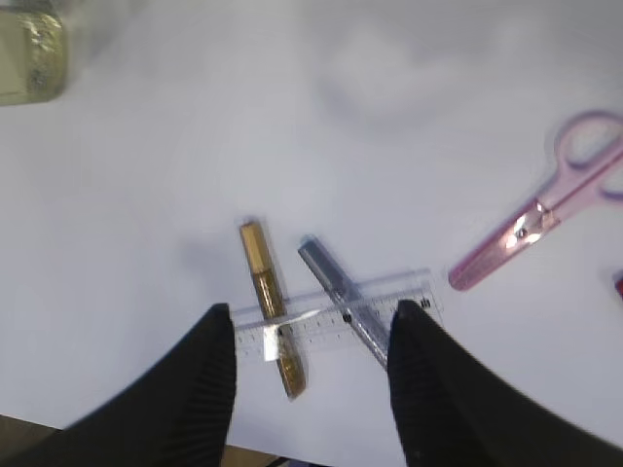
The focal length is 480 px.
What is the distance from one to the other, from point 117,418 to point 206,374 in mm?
22

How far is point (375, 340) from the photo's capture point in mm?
302

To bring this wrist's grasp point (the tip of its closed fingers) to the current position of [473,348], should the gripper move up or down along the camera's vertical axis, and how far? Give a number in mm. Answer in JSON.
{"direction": "down", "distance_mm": 57}

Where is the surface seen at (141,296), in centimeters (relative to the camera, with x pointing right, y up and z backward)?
(-13.3, -6.3, -37.2)

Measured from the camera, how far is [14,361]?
1.482ft

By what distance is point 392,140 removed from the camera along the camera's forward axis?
273mm

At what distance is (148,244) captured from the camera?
1.162 feet

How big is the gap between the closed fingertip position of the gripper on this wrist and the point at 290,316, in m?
0.21

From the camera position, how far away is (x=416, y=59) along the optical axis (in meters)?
0.26

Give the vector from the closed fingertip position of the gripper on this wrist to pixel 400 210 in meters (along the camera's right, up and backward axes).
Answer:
(0.053, 0.028, -0.162)

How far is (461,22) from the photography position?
0.805ft

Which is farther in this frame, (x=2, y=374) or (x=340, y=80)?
(x=2, y=374)

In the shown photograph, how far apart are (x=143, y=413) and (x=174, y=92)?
10.58 inches

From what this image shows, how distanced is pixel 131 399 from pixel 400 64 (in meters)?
0.23

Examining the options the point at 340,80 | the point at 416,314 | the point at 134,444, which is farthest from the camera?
the point at 340,80

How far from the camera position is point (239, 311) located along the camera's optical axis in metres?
0.34

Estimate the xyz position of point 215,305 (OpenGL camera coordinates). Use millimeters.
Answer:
(-72, -66, -350)

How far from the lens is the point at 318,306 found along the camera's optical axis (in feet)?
1.05

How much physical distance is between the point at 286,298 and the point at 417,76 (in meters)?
0.17

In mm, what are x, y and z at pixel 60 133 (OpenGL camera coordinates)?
(-184, 59, -351)

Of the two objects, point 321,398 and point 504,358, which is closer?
point 504,358

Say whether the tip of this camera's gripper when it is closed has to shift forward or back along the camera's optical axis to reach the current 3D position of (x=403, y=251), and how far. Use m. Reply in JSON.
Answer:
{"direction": "forward", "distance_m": 0.169}

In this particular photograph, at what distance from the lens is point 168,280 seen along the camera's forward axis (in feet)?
1.17

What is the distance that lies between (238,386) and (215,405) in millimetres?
286

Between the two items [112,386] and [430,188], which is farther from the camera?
[112,386]

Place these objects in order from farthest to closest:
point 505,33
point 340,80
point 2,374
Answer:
point 2,374
point 340,80
point 505,33

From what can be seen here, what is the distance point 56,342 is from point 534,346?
383mm
